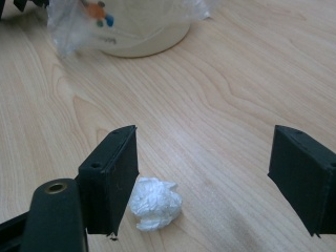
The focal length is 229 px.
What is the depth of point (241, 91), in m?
0.22
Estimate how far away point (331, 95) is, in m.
0.21
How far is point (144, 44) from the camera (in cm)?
24.9
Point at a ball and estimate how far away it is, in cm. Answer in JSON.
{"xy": [155, 203], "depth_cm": 14.1}
